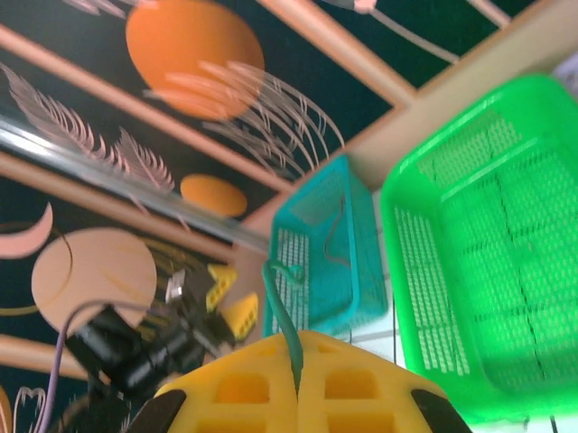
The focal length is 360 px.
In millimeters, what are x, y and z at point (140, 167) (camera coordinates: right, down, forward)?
(-356, -127, 854)

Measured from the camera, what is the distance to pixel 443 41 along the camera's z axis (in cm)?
50.2

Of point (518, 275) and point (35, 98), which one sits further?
point (35, 98)

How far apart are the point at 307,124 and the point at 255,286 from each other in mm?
523

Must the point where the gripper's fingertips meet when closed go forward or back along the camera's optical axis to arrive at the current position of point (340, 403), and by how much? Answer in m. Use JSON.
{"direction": "back", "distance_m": 0.033}

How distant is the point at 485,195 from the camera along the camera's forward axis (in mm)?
521

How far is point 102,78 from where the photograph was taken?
640 millimetres

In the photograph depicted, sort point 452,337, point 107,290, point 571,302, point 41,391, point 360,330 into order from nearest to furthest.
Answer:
1. point 571,302
2. point 452,337
3. point 360,330
4. point 41,391
5. point 107,290

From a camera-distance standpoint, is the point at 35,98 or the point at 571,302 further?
the point at 35,98

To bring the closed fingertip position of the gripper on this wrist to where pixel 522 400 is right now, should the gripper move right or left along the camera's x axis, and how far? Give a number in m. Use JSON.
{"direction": "right", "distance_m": 0.199}

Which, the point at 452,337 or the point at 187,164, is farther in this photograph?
the point at 187,164

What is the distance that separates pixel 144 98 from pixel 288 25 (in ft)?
1.04

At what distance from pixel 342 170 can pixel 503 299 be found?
15.22 inches

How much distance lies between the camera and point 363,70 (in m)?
0.56

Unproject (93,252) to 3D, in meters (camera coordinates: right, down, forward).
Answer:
(-0.446, 0.073, 0.809)

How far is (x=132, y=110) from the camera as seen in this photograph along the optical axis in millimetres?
698

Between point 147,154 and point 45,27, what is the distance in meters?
0.30

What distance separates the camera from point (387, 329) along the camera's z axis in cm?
57.6

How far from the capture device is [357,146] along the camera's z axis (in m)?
0.70

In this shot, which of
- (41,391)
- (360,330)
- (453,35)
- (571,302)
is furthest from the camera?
(41,391)

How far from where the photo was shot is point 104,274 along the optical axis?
0.81 m

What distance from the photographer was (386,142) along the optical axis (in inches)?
26.78

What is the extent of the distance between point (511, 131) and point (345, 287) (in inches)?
15.16

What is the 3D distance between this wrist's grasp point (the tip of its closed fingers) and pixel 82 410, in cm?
41.4

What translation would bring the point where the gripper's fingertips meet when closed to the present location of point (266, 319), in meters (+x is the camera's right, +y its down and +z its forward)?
(-0.045, 0.161, 0.607)

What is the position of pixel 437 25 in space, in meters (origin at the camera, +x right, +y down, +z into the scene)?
(0.204, -0.267, 0.485)

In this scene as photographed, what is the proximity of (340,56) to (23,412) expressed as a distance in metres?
0.83
